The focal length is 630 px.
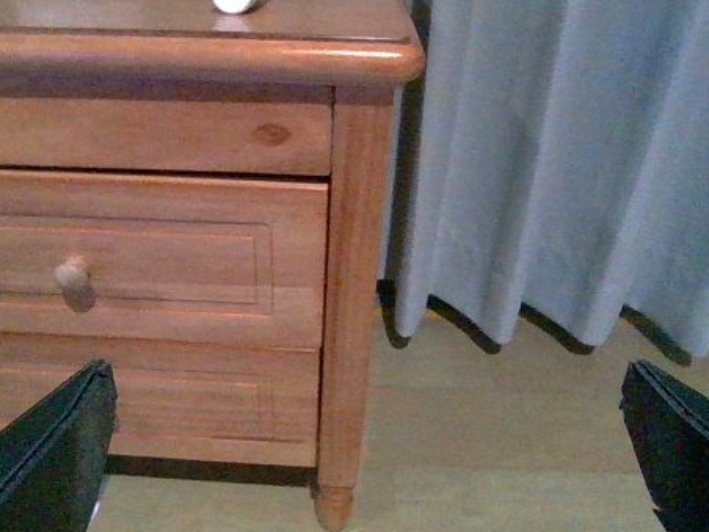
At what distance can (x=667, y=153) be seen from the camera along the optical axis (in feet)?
2.53

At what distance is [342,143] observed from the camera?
1.347 feet

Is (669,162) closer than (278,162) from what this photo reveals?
No

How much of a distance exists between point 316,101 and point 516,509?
53.8cm

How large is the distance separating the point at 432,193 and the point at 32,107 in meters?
0.52

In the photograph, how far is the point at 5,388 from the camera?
54.7cm

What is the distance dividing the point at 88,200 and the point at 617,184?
0.64 meters

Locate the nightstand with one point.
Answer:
(127, 25)

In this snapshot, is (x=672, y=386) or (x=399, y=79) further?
(x=399, y=79)

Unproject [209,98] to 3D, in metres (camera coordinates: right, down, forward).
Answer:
(-0.093, -0.108, 0.393)

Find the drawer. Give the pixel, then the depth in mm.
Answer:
(80, 261), 463 mm

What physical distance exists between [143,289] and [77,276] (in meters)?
0.05

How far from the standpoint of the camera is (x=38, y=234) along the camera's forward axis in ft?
1.48

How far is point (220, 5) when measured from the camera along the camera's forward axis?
1.362ft

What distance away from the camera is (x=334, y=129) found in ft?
1.33

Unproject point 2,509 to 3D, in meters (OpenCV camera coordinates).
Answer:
(-0.039, 0.027, 0.068)

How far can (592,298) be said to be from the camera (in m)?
0.87

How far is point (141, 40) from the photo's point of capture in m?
0.37

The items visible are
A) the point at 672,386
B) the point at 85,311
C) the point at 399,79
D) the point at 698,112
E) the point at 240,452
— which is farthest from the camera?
the point at 698,112
